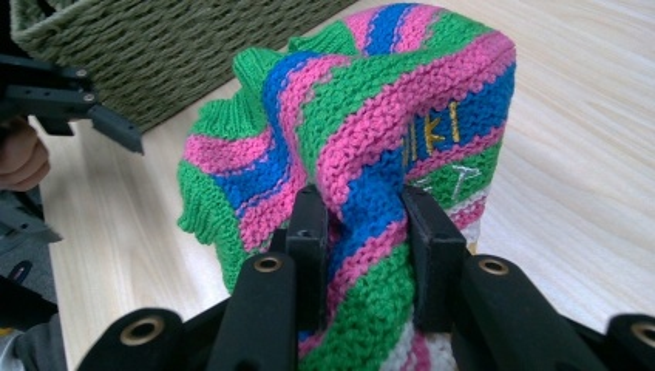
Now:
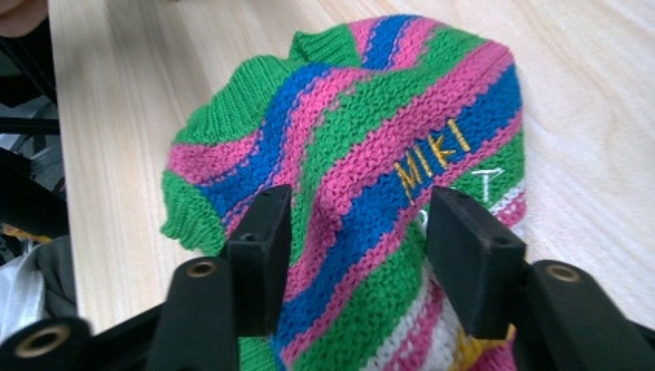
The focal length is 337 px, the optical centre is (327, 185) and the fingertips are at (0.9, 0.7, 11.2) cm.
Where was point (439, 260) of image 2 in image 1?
[273, 305]
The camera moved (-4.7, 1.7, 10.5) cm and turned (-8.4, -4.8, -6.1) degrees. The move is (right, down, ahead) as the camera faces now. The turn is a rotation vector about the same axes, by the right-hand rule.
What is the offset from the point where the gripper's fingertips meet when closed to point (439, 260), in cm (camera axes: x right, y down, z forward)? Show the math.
Same point in image 1: (273, 305)
Lens distortion: small
Without the rotation = (273, 305) rotated by (8.4, 4.8, 6.1) degrees = (294, 246)
Shift in x = 294 − 439 = -145 px
Pixels from centre = 294 − 327 = -33 px
Depth = (focal length × move right − pixels from centre × move ahead) / shift = (337 × (-4.7) − (-33) × 10.5) / (-145) = (-1583.9 − (-346.5)) / (-145) = -1237.4 / (-145) = 8.5 cm
Right of the camera = (x − centre x) × depth / focal length = (439 − 327) × 8.5 / 337 = 2.8 cm
Down from the camera = (y − centre y) × depth / focal length = (260 − 185) × 8.5 / 337 = 1.9 cm
From the fingertips = (right, down, depth) − fingertips = (2.8, 1.9, 8.5) − (0.9, 0.7, 11.2) = (1.9, 1.2, -2.7) cm
Is that point where the fingertips would close? maybe
